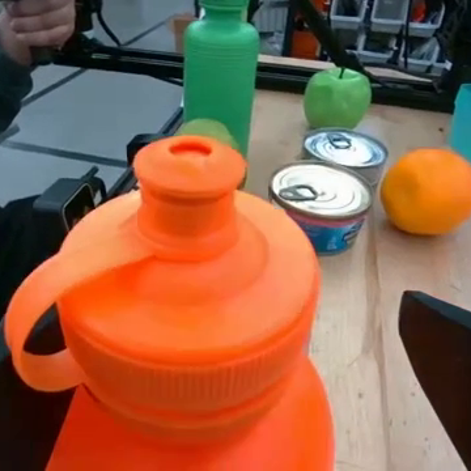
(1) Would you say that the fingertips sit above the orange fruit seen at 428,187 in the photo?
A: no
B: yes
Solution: A
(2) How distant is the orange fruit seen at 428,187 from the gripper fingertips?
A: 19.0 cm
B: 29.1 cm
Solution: B
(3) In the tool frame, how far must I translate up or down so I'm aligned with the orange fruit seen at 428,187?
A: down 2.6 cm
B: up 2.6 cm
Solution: A
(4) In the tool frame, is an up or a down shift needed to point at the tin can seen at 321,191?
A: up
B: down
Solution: B
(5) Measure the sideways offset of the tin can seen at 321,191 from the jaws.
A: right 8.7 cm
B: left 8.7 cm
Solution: A
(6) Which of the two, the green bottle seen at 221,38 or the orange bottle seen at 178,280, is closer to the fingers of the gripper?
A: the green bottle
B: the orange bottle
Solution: B
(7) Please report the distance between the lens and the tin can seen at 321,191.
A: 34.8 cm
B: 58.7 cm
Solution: A
